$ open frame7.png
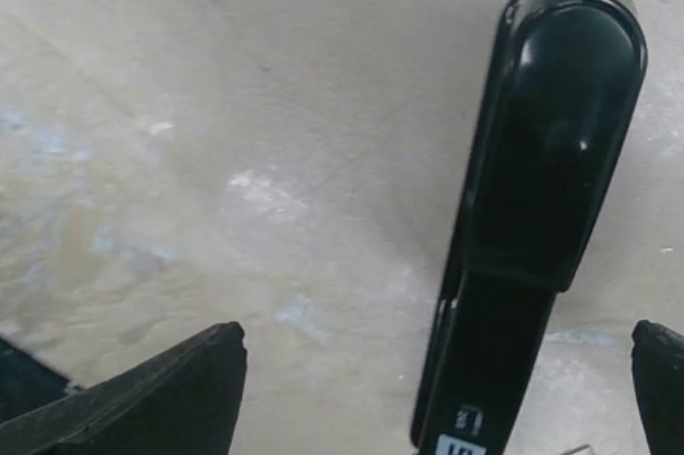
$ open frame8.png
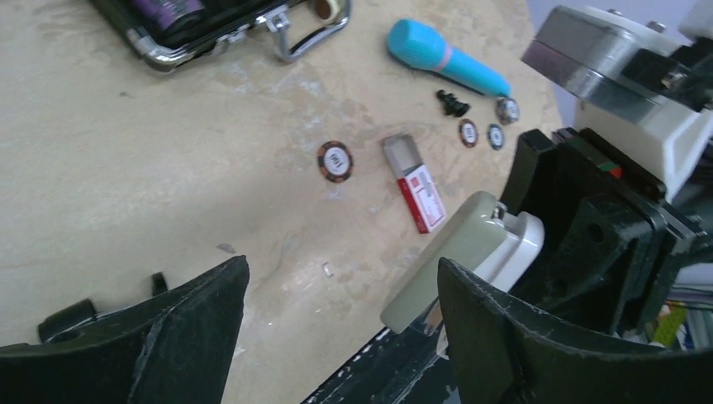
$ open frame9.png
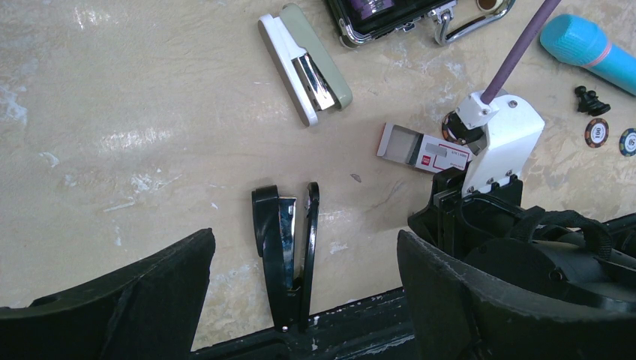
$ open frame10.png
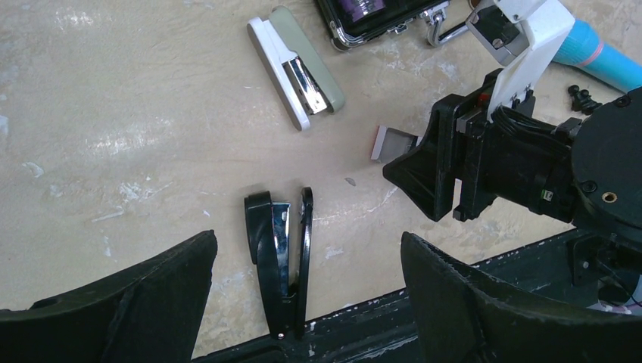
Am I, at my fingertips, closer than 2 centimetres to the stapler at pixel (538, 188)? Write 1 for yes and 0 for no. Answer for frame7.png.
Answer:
0
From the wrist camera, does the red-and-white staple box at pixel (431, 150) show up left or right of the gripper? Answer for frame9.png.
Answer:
Right.
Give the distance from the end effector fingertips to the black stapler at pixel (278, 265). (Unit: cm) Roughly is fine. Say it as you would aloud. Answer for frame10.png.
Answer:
Seventeen centimetres.
